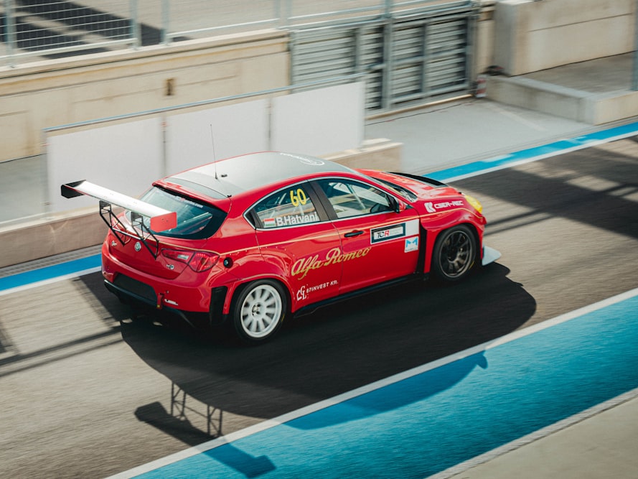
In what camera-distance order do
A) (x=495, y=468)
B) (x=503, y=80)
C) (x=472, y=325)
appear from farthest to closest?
(x=503, y=80)
(x=472, y=325)
(x=495, y=468)

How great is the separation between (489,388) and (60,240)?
5645 mm

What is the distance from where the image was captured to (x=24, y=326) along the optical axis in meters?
9.06

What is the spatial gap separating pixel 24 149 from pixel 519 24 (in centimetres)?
1049

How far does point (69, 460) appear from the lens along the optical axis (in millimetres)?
6762

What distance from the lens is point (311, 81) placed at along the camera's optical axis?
17234 millimetres

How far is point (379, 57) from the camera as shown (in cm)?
1805

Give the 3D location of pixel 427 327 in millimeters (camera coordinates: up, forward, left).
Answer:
(-855, 8975, -1057)

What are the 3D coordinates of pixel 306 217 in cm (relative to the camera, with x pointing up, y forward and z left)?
(21, 868, 12)

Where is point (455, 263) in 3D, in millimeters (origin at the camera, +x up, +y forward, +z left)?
(-263, 9918, -1470)

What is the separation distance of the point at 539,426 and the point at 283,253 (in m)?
2.71

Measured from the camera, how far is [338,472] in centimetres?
662

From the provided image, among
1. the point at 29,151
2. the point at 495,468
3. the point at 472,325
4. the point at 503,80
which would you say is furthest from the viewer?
the point at 503,80

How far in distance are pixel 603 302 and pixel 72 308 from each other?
5495mm

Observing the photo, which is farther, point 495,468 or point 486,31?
point 486,31

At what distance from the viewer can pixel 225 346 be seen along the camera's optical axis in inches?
335

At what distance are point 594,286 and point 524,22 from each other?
10.5 meters

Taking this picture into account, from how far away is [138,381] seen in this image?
7.92 metres

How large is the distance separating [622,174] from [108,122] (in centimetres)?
769

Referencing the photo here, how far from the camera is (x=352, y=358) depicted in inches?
329

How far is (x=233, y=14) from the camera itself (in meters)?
15.9

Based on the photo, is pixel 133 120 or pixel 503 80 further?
pixel 503 80
